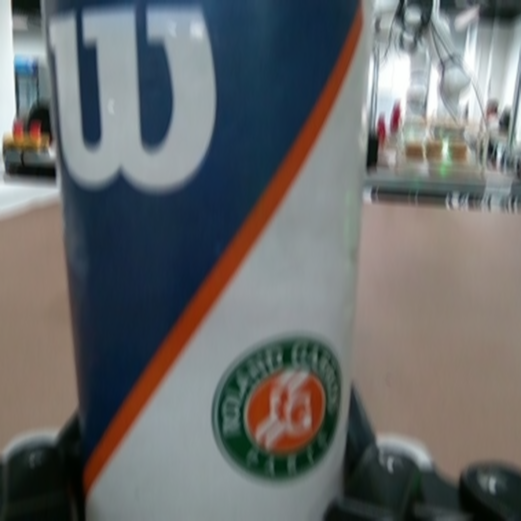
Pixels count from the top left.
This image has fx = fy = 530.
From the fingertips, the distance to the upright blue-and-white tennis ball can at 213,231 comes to 94 mm.
